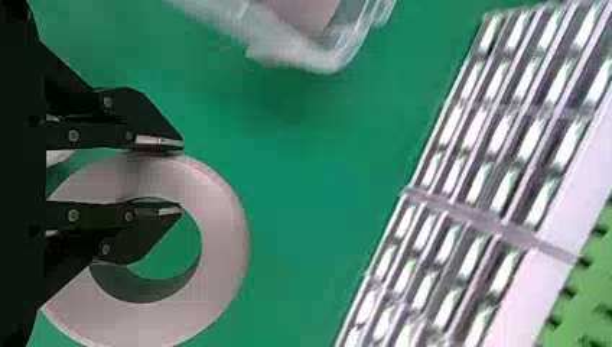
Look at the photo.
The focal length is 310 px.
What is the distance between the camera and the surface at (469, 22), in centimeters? 52.9 cm
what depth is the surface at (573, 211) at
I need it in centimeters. 40.4 cm
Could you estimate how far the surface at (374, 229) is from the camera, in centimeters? 55.1 cm
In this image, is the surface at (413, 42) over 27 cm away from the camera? yes
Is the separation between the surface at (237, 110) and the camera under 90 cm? yes
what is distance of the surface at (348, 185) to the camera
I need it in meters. 0.497 m
